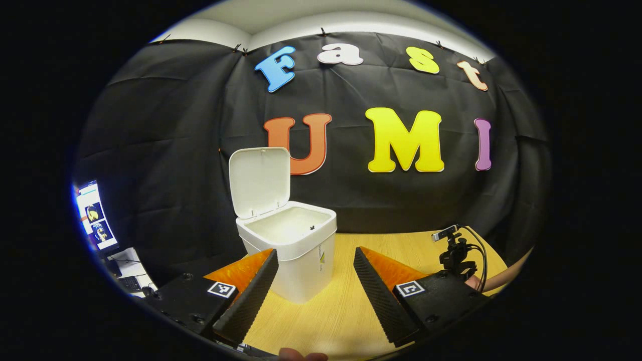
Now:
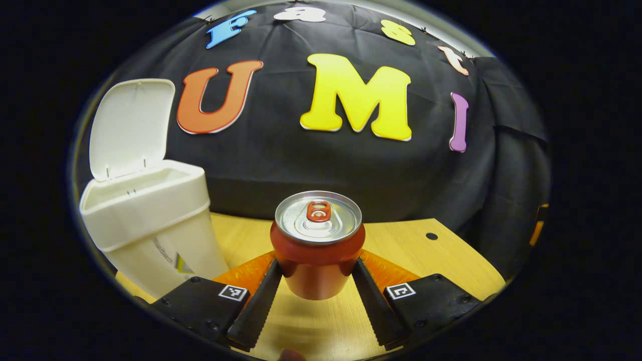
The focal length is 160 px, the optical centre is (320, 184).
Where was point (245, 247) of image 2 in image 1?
[337, 251]
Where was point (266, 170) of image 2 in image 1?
[347, 200]
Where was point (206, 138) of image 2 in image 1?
[299, 178]
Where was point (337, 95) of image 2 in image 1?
[390, 145]
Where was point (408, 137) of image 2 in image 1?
[442, 168]
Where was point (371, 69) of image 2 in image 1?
[411, 116]
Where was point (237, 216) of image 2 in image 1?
hidden
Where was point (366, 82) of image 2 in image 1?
[409, 130]
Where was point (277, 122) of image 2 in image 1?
[352, 167]
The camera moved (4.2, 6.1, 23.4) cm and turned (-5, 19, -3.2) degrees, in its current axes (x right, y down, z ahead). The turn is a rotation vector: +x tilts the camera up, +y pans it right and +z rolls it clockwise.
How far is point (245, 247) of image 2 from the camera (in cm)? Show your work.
In image 1: (337, 251)
Lens distortion: too large to triangulate
Depth ≈ 37.8 cm
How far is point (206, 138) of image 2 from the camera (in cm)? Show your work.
In image 1: (299, 178)
Lens distortion: too large to triangulate
Depth ≈ 38.1 cm
